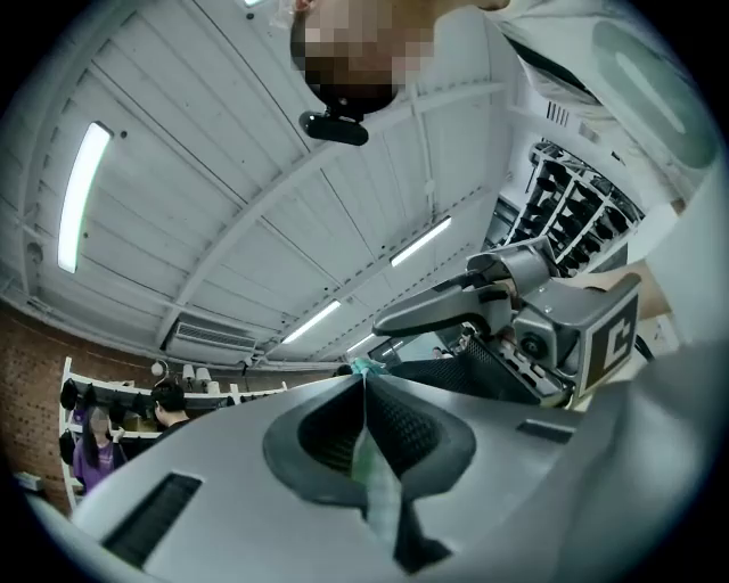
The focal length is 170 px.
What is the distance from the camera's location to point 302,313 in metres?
3.11

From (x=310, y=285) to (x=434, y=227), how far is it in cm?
213.8

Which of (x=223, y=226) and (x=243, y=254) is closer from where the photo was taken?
(x=223, y=226)

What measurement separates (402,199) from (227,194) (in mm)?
2082

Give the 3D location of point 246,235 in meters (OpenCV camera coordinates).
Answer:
(-1.203, -0.593, 1.547)

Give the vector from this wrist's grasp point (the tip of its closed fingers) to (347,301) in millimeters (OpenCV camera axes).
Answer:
(-314, 137, 3473)

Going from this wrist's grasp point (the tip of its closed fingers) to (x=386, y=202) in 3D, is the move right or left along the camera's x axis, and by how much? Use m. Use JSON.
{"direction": "right", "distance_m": 0.312}

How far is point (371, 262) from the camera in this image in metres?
2.98

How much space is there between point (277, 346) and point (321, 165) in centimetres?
307.3

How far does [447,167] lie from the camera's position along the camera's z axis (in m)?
2.06

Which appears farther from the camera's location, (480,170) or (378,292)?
(378,292)

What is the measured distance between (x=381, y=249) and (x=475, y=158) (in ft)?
7.42

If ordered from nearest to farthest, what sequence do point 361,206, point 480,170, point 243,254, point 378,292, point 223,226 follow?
point 223,226 < point 243,254 < point 361,206 < point 480,170 < point 378,292

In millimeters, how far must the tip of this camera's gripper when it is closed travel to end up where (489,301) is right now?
112

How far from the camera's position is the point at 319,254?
2276 millimetres

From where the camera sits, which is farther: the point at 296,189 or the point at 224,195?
the point at 296,189

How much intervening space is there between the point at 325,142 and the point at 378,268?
202.9 centimetres

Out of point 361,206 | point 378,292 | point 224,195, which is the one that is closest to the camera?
point 224,195

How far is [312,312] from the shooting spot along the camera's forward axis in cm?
311.8

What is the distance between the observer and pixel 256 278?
2.02 m

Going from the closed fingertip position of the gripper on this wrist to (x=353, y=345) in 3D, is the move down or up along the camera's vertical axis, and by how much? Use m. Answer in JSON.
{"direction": "down", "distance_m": 1.560}

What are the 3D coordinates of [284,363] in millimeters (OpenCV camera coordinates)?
(-1709, 1568, 3416)

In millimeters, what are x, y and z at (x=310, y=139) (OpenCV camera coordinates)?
(-450, -1322, 1166)

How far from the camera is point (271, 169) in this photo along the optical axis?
121.4cm

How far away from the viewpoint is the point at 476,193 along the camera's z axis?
9.003 ft

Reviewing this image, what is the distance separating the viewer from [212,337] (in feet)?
6.31

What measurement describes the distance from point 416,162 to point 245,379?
14.418 feet
